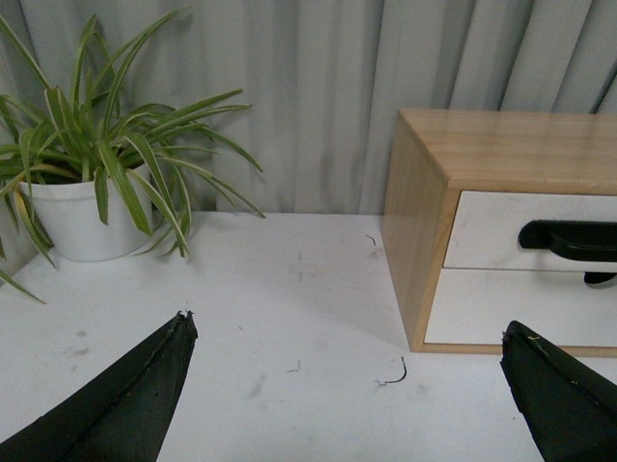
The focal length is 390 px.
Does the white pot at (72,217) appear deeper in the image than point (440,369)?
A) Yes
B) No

A

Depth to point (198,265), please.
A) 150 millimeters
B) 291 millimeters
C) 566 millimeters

C

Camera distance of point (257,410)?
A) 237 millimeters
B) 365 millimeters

B

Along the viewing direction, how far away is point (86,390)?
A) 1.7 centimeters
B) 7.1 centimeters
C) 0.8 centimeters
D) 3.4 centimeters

B

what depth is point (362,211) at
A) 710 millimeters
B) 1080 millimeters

A

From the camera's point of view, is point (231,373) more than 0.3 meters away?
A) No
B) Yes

B

